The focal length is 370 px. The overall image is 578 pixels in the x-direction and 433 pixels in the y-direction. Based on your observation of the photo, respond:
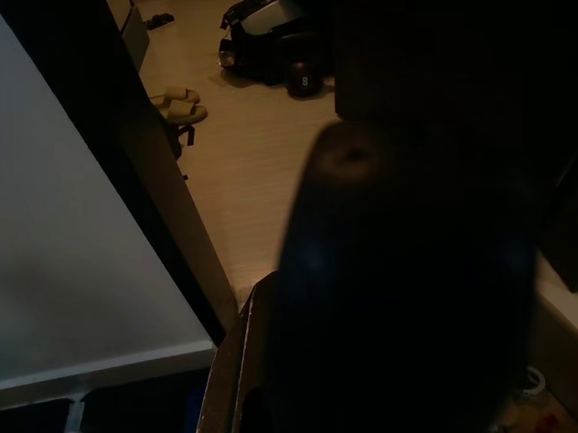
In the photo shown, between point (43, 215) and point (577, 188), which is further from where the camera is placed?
point (577, 188)

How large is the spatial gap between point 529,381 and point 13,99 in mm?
977

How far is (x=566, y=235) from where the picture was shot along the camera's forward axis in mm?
928

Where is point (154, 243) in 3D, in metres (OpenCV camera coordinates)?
(-0.203, 0.040, 0.554)

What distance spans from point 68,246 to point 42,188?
0.112 meters

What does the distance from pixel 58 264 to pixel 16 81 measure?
299 mm

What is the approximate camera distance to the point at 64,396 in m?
0.876

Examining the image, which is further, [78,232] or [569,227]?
[569,227]

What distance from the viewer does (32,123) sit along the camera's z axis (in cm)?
39.2

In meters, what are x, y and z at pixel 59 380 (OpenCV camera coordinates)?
(-0.513, 0.368, 0.826)

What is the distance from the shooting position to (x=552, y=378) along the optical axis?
2.424 ft

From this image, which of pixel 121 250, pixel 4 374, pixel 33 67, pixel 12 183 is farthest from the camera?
pixel 4 374

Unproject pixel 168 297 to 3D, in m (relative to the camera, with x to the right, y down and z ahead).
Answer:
(-0.219, 0.147, 0.671)

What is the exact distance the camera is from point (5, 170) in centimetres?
42.9

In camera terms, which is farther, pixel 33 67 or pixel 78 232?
pixel 78 232

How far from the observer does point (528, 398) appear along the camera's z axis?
0.741 meters

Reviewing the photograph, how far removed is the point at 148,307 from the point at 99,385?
1.149 feet

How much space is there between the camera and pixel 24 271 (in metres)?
0.557

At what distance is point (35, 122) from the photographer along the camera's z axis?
392 millimetres

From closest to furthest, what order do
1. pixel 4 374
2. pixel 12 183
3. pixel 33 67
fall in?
pixel 33 67
pixel 12 183
pixel 4 374

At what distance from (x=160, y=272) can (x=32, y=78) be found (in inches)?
13.58

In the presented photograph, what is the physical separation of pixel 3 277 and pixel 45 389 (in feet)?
1.419

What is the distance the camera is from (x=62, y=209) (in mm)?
484
